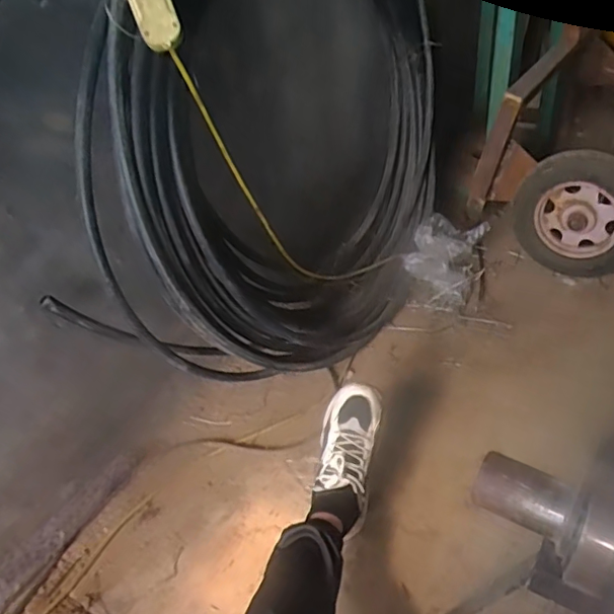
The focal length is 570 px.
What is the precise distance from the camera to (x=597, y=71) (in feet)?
6.366

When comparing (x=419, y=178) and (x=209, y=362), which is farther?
(x=419, y=178)

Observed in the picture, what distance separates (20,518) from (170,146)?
63.5 centimetres

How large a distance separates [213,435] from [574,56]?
179.3 cm

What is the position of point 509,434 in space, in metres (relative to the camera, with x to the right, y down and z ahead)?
(0.392, 0.246, 1.065)

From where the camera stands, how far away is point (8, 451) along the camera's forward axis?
0.886m

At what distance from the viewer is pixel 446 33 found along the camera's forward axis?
158.2 centimetres

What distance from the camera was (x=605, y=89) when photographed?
6.456 ft

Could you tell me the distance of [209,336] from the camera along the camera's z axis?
3.222 ft

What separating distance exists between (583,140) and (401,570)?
1793mm

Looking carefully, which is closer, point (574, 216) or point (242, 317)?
point (242, 317)

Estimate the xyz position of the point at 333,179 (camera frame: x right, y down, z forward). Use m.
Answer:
(0.076, -0.350, 1.558)

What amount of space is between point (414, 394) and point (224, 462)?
0.409m

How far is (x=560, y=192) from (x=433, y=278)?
1.212 feet

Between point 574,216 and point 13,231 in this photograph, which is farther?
point 574,216

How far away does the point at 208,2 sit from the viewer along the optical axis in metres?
0.995

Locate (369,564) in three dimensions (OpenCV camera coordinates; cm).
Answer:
(10.3, 42.2, 91.4)

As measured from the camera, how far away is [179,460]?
43.36 inches

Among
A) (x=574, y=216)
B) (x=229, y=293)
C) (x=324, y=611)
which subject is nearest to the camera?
(x=324, y=611)

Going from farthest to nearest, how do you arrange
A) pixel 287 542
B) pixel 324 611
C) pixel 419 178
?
pixel 419 178
pixel 287 542
pixel 324 611

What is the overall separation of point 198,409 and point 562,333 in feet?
2.746

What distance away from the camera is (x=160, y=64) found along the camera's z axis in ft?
2.802

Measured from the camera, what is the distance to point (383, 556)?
92.4 cm
